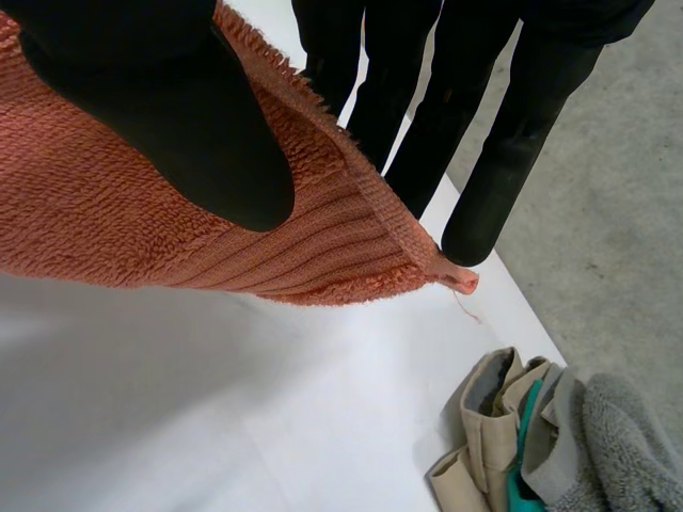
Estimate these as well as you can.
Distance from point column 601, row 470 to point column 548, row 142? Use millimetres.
471 millimetres.
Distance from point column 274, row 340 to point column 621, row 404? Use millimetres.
292 millimetres.
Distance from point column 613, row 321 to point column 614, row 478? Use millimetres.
429 millimetres.
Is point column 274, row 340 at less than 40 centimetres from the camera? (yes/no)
Yes.
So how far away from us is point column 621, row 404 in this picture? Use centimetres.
34.4 centimetres.
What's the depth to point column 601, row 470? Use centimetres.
25.9 centimetres.
